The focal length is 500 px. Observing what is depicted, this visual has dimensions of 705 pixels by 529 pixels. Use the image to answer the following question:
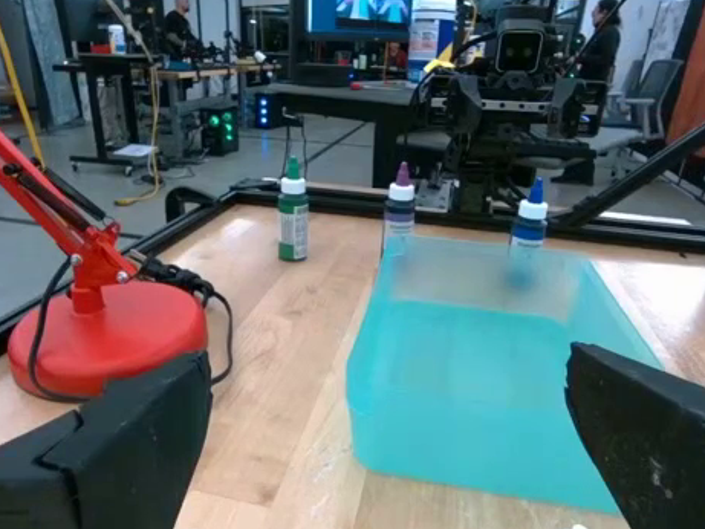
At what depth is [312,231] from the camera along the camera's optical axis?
2.273 ft

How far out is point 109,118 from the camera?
381.1 cm

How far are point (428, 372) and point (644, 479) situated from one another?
32.8 centimetres

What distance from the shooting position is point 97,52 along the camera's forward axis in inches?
134.61

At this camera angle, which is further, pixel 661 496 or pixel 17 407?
pixel 17 407

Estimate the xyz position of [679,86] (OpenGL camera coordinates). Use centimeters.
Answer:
(272.8, 148.6, -419.1)

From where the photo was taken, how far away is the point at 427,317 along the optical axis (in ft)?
1.595

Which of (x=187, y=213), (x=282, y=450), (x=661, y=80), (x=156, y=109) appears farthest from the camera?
(x=661, y=80)

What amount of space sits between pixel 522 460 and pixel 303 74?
1179 millimetres

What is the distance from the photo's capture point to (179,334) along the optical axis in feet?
1.262

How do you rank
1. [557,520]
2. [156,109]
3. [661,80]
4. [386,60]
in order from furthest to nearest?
[661,80], [156,109], [386,60], [557,520]

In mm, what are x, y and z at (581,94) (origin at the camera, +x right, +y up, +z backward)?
(233, 174, -510)

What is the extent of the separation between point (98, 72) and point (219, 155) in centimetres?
107.0

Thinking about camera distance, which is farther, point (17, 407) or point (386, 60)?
point (386, 60)

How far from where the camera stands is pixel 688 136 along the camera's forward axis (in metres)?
0.662

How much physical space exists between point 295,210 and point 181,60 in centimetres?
366.3

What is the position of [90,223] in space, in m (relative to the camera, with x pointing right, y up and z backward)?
(-0.202, 0.031, -0.374)

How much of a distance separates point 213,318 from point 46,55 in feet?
15.499

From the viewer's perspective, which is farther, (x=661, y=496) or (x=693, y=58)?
(x=693, y=58)

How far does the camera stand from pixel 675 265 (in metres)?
0.647

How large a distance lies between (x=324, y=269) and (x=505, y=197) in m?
0.324

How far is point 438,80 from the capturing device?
0.539 m

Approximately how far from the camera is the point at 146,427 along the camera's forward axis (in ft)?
0.247
